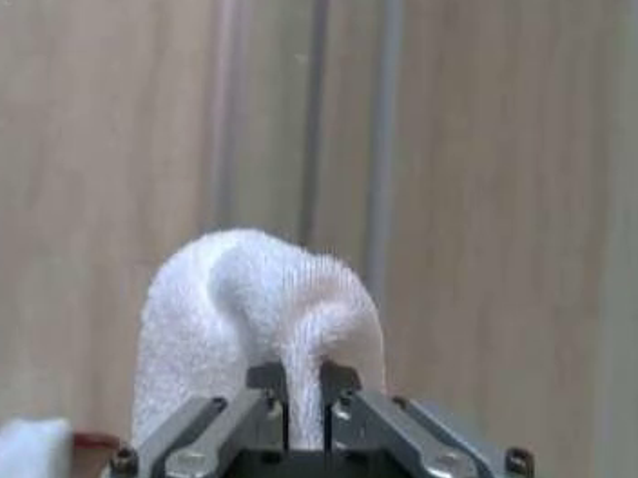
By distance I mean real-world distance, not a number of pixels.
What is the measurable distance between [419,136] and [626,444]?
565 mm

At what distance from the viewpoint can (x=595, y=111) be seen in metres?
1.22

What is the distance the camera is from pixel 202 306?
8.91 inches

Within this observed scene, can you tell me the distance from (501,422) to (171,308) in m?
1.11

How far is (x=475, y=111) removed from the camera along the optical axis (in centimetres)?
115.5

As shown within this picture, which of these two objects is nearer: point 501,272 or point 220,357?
point 220,357

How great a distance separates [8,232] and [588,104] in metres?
1.11

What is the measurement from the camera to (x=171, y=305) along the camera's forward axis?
9.06 inches

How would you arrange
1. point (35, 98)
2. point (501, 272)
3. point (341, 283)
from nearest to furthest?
point (341, 283) < point (35, 98) < point (501, 272)

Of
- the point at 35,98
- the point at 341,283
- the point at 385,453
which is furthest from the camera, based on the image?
the point at 35,98

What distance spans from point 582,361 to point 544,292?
121 mm

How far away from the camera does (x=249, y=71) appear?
91.0 cm

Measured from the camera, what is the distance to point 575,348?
48.25 inches

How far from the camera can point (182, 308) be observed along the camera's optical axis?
228 mm

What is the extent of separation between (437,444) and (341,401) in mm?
42

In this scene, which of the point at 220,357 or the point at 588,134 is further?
the point at 588,134

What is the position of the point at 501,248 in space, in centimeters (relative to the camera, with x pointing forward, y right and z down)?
(120.0, 35.9, 1.3)

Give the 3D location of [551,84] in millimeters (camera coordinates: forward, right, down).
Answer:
(1228, 475, -240)

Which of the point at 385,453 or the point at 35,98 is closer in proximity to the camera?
the point at 385,453

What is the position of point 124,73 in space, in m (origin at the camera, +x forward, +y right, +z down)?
(0.887, -0.307, -0.195)

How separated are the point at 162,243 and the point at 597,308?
2.762ft

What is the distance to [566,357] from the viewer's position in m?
1.24

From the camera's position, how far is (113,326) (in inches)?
35.25
